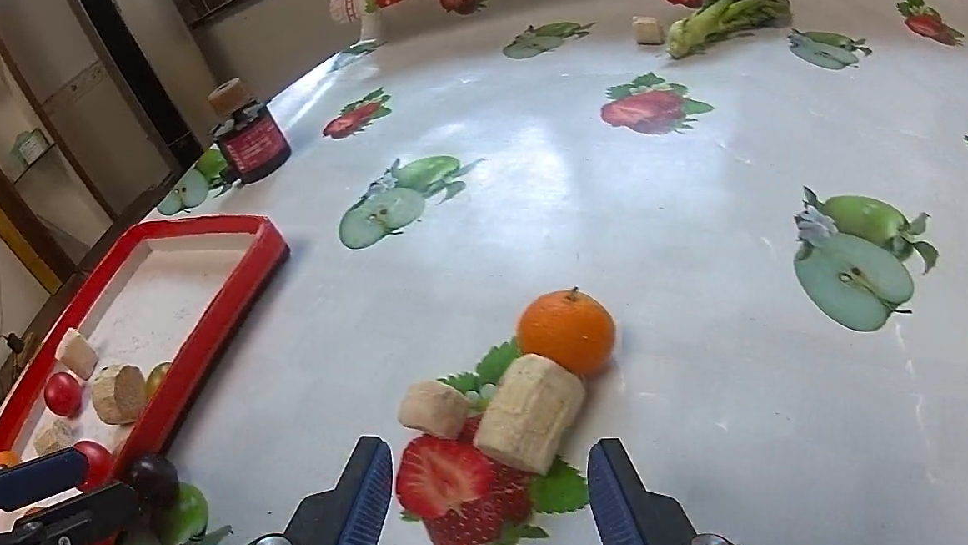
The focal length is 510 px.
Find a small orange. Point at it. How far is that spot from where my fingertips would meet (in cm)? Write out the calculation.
Where the fingertips would meet: pixel (490, 459), depth ≈ 12.9 cm
Small orange: pixel (567, 328), depth ≈ 17.7 cm
Ahead = object depth − fingertip depth = 17.7 − 12.9 = 4.8 cm
Right of the fingertips ≈ 2.7 cm
Down from the fingertips ≈ -3.3 cm
Distance = √(ahead² + right² + down²) = √(4.8² + 2.7² + (-3.3)²) = 6.4 cm
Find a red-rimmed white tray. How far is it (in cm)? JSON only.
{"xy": [173, 287], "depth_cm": 33.2}
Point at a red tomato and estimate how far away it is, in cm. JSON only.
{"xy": [62, 392], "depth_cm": 26.5}
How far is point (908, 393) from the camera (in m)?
0.143
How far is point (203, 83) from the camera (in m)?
1.642
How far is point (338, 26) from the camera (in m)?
1.489
